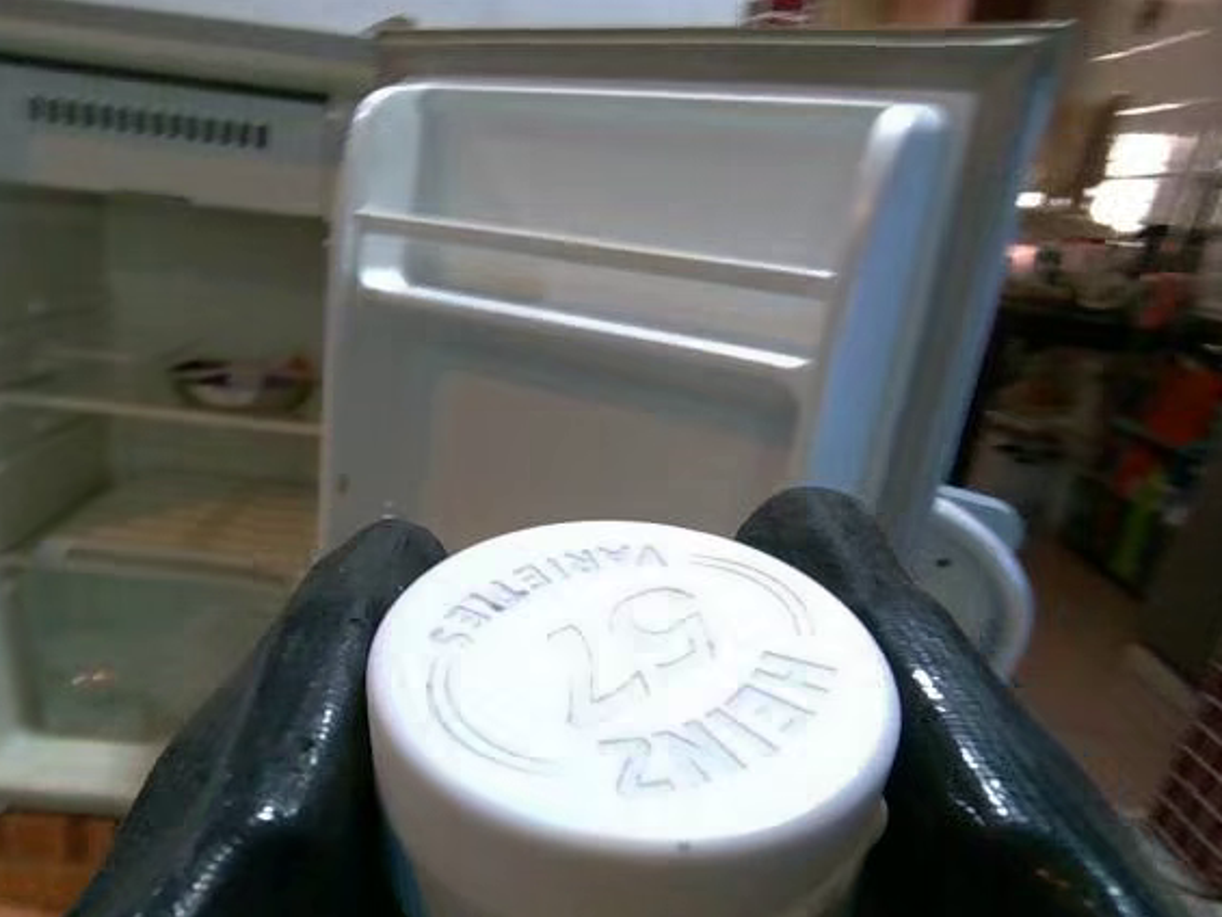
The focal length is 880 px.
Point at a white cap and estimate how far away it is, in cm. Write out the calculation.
Pixel: (639, 725)
Edges: (377, 777), (885, 777)
Size in pixels = 885 − 377 = 508 px
Real size ≈ 3.4 cm
Distance from the camera = focal length × real size / size in pixels = 880 × 3.4 / 508 = 5.9 cm
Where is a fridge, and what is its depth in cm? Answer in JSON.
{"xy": [667, 275], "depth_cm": 47.7}
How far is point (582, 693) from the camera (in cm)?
6.2
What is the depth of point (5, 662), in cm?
90.8
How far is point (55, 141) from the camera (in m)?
0.768
